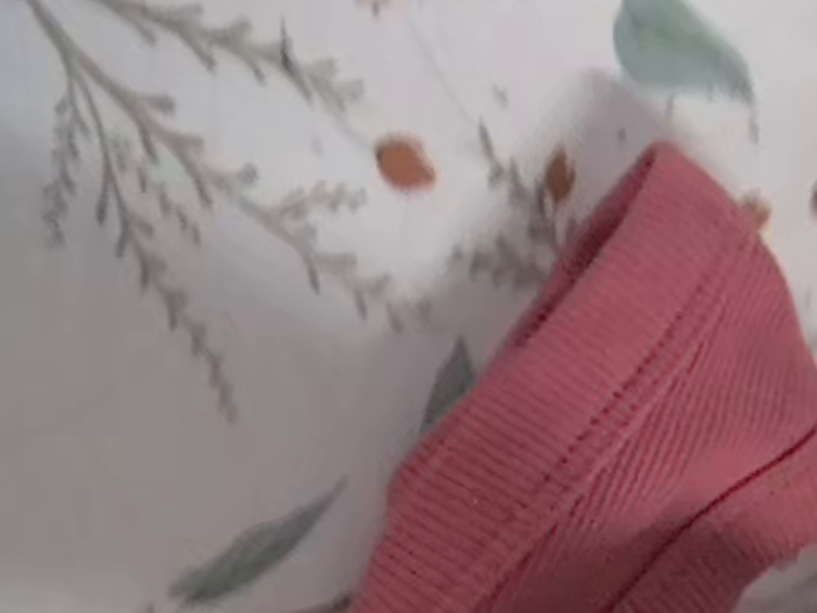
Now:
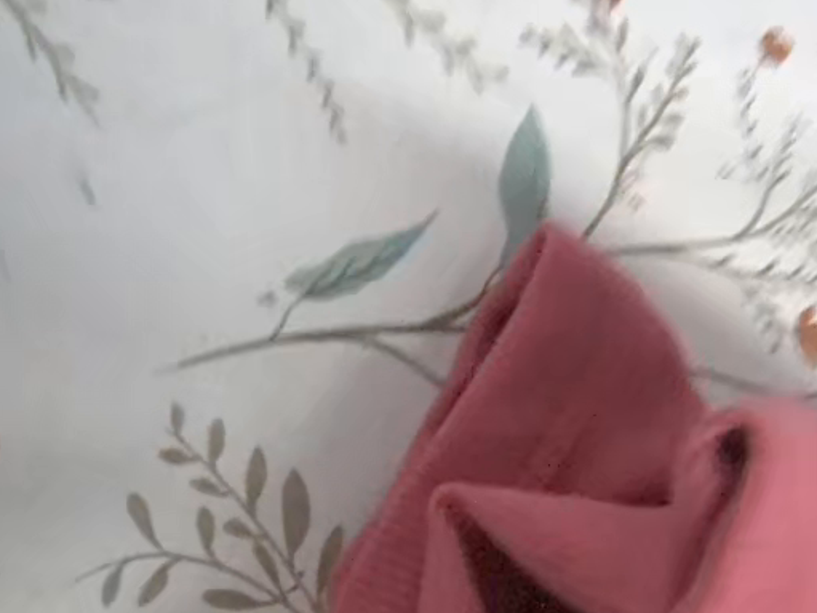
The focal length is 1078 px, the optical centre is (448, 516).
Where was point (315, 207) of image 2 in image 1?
[202, 501]
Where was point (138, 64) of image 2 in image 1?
out of view
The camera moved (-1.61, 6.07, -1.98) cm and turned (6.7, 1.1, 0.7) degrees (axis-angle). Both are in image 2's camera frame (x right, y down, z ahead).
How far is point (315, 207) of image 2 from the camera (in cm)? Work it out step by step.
In image 1: (202, 501)
Lens distortion: small, but non-square pixels can throw off triangulation
Estimated depth ≈ 16.7 cm
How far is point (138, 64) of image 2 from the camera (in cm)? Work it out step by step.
In image 1: out of view, so can't triangulate
Estimated depth ≈ 15.4 cm
